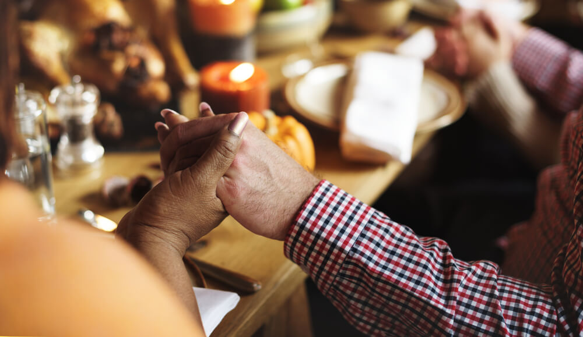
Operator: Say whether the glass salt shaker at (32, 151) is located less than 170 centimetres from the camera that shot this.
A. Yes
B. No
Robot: A
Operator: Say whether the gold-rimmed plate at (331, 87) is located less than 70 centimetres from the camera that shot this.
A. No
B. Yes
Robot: A
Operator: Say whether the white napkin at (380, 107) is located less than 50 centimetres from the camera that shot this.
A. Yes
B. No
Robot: B
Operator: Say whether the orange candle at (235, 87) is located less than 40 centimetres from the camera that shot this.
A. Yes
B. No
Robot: B
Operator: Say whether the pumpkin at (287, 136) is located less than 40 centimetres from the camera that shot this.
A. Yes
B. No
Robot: B
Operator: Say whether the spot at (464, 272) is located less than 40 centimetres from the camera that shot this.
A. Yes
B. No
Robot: B
